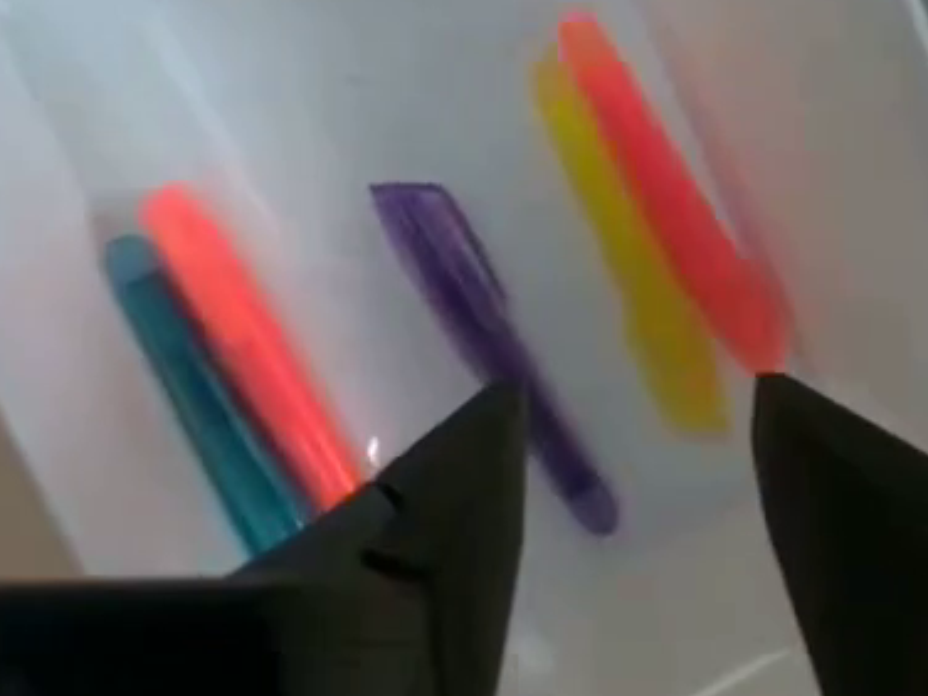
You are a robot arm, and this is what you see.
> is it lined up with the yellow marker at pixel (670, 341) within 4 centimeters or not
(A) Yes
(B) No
(A) Yes
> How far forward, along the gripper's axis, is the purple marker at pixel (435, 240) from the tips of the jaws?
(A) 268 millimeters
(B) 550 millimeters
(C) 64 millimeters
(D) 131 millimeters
(C) 64 millimeters
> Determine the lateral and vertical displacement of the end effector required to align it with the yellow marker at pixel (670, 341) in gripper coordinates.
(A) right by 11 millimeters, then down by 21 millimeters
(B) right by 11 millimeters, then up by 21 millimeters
(A) right by 11 millimeters, then down by 21 millimeters
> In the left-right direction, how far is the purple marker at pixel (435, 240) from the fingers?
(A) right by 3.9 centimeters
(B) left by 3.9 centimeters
(B) left by 3.9 centimeters
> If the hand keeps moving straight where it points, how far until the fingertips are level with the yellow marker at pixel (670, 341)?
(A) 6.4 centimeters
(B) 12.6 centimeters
(A) 6.4 centimeters
